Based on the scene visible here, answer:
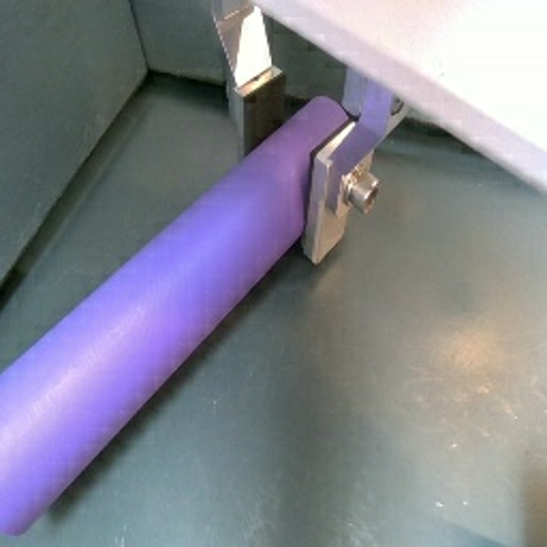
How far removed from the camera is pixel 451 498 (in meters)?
0.11

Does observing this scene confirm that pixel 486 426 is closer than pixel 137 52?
Yes

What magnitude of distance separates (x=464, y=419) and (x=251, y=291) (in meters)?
0.09

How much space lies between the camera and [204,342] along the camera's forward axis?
134mm

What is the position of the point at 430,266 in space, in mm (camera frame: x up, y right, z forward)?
(3, 72, 147)

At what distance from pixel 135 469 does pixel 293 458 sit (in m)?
0.05

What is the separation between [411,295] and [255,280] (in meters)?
0.07

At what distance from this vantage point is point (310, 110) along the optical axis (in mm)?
153

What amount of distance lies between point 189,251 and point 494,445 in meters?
0.12

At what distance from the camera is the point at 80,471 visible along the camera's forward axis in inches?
4.47

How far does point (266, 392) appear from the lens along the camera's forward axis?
4.90 inches

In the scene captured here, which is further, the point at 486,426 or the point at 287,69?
the point at 287,69

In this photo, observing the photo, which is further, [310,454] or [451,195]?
[451,195]

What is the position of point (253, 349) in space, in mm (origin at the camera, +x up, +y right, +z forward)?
(-22, -5, 132)

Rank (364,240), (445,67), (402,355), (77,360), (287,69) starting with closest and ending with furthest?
(445,67)
(77,360)
(402,355)
(364,240)
(287,69)

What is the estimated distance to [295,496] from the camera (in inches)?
4.29

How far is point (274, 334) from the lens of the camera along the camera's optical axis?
5.31 inches

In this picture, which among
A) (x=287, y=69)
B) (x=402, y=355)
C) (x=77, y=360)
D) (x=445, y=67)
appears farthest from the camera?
(x=287, y=69)

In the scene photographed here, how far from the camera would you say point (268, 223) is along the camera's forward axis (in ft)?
0.44

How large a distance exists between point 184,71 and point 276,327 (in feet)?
0.45

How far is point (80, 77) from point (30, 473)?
0.15 meters

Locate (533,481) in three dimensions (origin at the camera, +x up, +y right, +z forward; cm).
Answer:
(-5.0, 8.7, 10.8)

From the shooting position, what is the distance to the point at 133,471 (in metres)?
0.11
